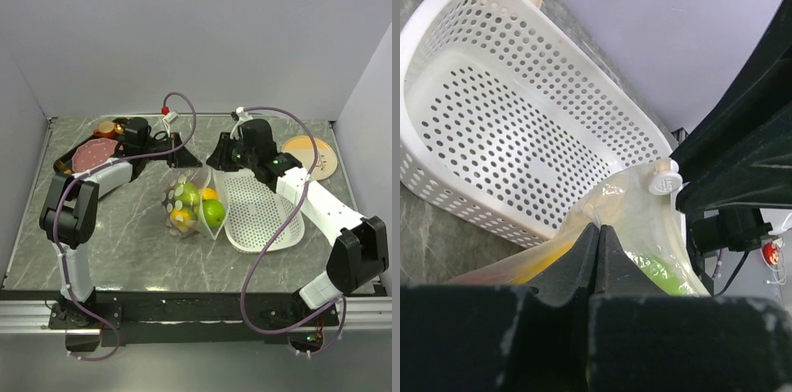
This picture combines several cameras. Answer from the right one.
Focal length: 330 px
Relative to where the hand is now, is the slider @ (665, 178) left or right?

Right.

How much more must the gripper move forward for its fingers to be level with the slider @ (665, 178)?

Approx. 2.4cm.

